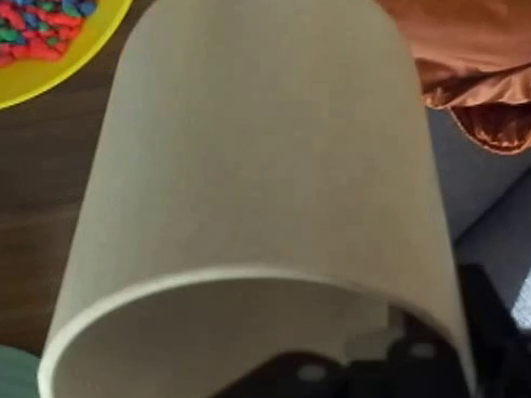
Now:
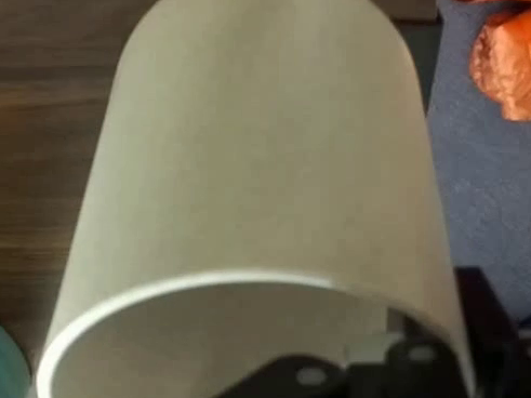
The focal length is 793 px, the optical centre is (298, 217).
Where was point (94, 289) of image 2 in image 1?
moved
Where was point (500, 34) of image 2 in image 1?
hidden
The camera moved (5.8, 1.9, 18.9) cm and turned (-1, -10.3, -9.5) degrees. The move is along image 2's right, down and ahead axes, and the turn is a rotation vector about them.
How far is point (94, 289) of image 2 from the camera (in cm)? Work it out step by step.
Match in image 1: it moved, so can't triangulate
Depth by eye ≈ 13.9 cm
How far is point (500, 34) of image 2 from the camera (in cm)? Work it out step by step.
Match in image 1: hidden, so can't triangulate
Depth by eye ≈ 91.1 cm
